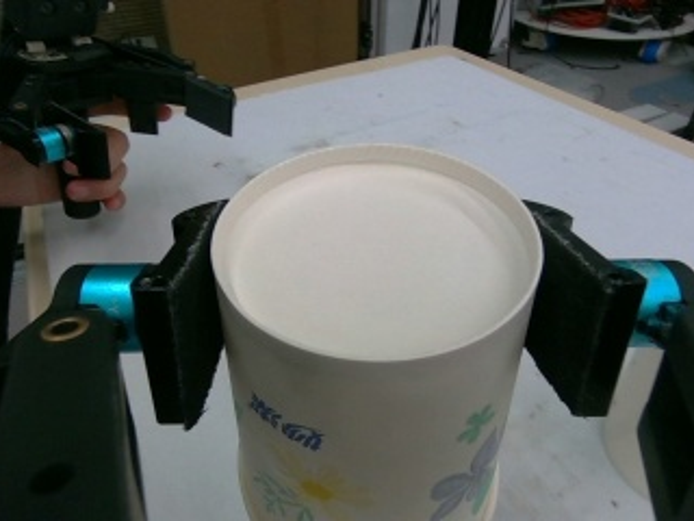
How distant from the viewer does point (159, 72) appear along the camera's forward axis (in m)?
0.27

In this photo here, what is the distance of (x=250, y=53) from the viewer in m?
1.76

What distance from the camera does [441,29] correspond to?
140.6 cm

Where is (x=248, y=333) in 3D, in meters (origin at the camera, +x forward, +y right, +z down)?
(0.073, -0.016, 0.011)

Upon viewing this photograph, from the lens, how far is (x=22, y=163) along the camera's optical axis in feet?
0.95

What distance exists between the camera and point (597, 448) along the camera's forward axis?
21.7cm

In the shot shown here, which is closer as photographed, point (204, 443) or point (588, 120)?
point (204, 443)

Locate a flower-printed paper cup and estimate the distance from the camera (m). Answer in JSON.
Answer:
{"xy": [380, 326], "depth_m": 0.074}

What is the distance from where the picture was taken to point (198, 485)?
20.4 cm

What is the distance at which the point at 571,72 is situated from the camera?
241.0 cm

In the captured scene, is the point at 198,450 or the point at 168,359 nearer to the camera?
the point at 168,359

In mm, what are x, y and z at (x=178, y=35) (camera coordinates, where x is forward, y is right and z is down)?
(1600, -582, -776)

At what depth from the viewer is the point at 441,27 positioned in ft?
4.61

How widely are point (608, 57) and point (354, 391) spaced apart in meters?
3.06

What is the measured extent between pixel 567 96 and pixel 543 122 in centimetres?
8.1

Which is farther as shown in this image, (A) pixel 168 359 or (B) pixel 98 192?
(B) pixel 98 192

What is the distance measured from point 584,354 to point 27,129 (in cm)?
22.9

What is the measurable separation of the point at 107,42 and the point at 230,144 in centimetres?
17.4
